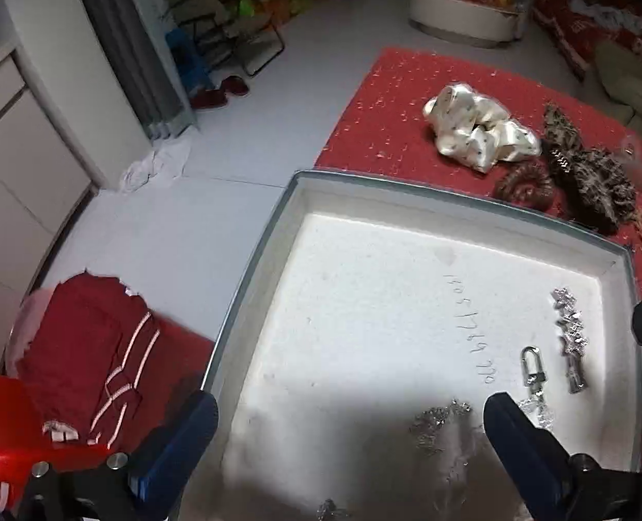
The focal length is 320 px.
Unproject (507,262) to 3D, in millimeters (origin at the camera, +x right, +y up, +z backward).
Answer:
(109, 2, -165)

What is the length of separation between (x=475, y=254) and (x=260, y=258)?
4.74 inches

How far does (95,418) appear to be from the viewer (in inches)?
14.87

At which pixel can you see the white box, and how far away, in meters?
[620, 258], 0.128 meters

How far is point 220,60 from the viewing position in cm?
171.1

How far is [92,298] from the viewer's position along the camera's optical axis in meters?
0.493

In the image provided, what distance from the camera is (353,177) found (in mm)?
170

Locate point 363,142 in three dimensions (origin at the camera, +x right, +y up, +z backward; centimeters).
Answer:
(3.1, 9.4, -23.7)

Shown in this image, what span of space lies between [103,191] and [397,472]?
152.3 cm

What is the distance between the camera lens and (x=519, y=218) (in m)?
0.149

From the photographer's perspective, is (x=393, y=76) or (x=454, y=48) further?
(x=454, y=48)

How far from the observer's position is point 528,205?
0.188 metres

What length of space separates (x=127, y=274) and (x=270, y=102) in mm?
935

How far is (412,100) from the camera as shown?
0.271 metres

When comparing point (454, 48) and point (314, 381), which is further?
point (454, 48)

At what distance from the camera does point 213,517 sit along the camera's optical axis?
4.48 inches

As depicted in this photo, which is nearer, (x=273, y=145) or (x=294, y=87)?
(x=273, y=145)

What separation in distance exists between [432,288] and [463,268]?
0.078ft
